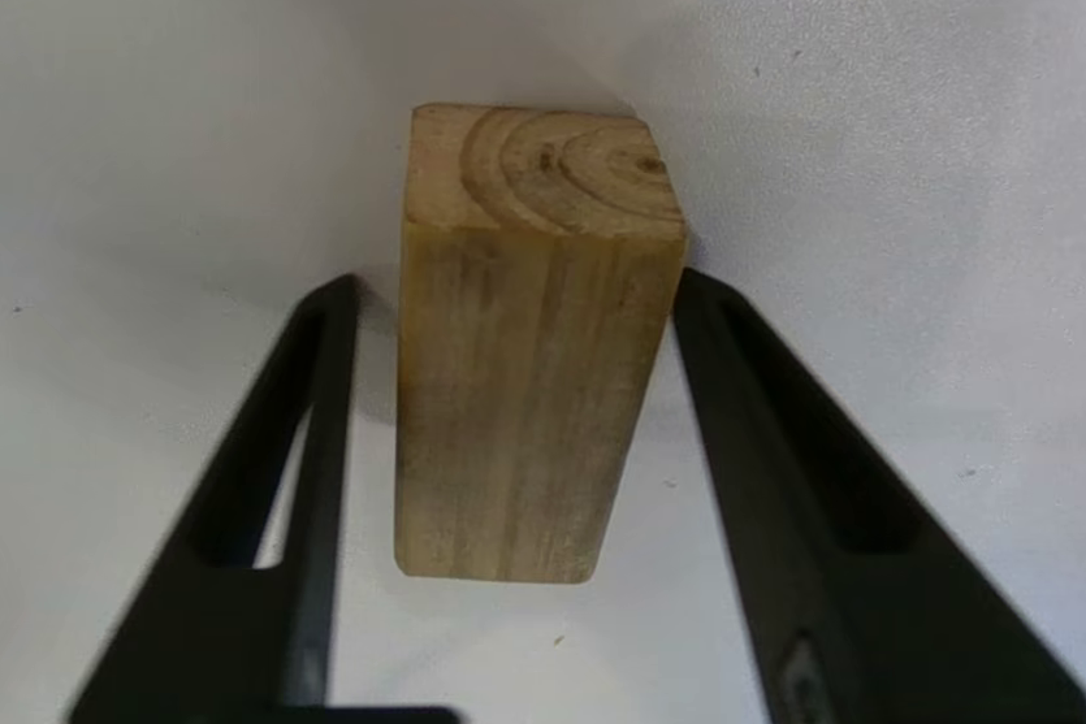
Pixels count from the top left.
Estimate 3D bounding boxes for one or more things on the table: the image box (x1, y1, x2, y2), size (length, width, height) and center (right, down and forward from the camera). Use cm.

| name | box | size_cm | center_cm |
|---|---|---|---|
| wooden block | [395, 104, 687, 582] | [6.4, 3.0, 2.6] | [-0.4, -0.1, 11.7] |

